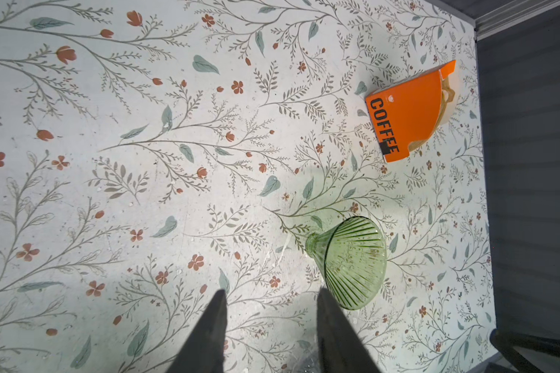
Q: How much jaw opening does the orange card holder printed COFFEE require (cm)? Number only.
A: 8.1
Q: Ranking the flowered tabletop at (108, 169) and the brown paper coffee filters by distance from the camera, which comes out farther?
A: brown paper coffee filters
